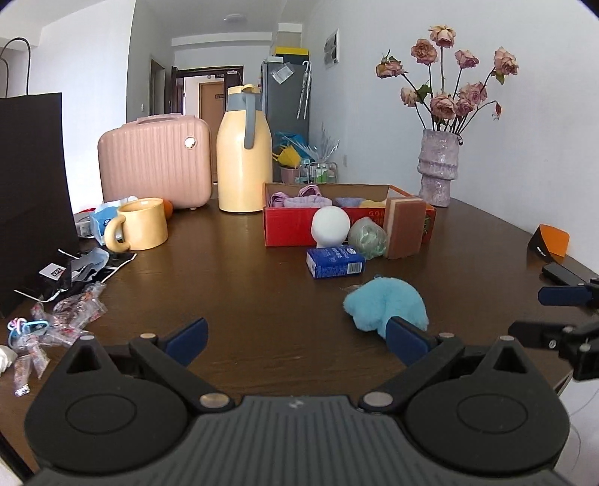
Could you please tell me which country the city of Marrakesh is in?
Morocco
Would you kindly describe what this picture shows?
The picture shows a dark brown table in a white-walled room, holding various household items, with black robotic gripper parts in the foreground.
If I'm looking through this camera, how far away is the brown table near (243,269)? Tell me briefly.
Somewhere near 0.40 metres.
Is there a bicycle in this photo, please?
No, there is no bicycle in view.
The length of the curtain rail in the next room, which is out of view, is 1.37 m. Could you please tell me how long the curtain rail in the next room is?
The curtain rail is 1.37 m long.
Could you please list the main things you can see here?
I can see a pink case, a yellow jug, a mug, a red box with items in it, a fluffy blue object, a vase of flowers and black robot parts on or around a table.
